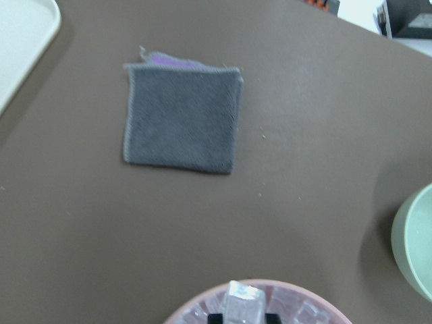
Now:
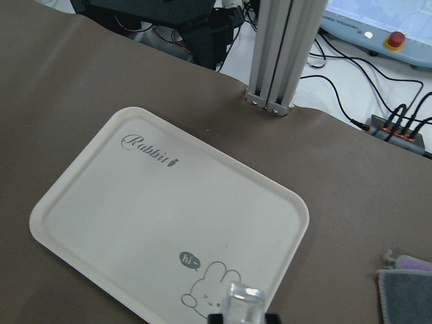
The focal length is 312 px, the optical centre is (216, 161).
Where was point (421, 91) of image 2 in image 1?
out of view
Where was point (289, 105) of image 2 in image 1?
out of view
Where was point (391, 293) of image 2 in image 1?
[139, 88]
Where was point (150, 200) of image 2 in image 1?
out of view
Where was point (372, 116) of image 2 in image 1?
out of view
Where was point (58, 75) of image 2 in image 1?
out of view
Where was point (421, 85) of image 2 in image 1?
out of view
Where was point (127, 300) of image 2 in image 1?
out of view
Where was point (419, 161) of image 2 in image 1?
out of view
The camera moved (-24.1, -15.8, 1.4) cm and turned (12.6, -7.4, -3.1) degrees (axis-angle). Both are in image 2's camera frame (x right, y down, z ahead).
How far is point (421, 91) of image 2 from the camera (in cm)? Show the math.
Match in image 1: out of view, so can't triangulate
Estimated depth ≈ 60.2 cm
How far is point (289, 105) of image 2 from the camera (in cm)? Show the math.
Match in image 1: out of view, so can't triangulate
Estimated depth ≈ 44.2 cm
